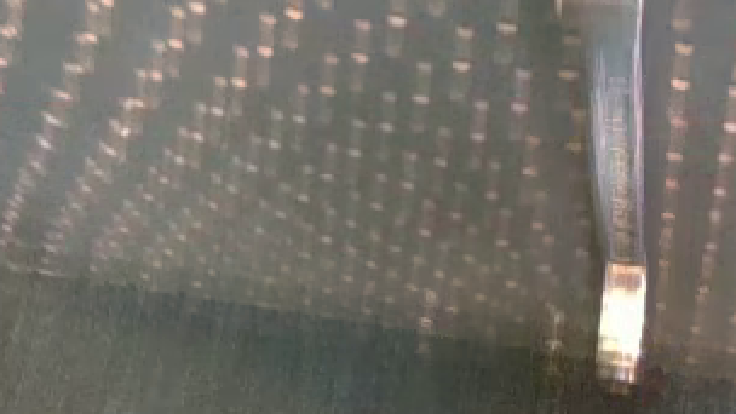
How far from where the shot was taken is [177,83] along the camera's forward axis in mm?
234

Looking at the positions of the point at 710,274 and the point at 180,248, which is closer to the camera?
the point at 710,274

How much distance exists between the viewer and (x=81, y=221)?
336 millimetres

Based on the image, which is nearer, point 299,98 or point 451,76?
point 451,76

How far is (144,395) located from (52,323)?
0.065 metres

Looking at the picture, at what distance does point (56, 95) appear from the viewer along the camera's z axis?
260 mm

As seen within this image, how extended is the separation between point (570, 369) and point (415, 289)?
70mm

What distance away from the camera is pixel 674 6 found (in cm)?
15.2

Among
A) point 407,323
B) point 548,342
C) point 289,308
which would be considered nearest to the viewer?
point 548,342

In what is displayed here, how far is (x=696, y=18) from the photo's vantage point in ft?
0.502

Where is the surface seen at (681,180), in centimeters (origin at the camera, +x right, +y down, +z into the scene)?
(8.2, -0.7, 19.5)

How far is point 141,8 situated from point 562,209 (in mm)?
123

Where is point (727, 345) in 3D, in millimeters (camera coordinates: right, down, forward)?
(126, 49, 258)

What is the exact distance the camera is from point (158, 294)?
37.6 cm

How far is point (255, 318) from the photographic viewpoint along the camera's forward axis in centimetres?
35.5

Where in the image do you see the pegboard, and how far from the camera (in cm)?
(194, 78), 22.9 cm

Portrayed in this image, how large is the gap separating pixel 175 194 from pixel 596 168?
0.156m

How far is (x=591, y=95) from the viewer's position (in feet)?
0.593
